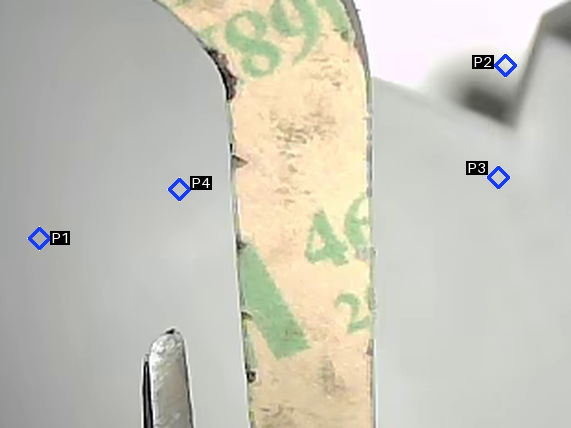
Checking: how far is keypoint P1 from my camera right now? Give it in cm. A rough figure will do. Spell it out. twenty-nine centimetres
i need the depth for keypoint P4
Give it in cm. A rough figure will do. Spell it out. thirty centimetres
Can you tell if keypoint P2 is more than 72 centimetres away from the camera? no
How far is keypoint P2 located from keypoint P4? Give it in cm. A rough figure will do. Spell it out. eleven centimetres
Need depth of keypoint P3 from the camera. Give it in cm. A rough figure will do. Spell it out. thirty-one centimetres
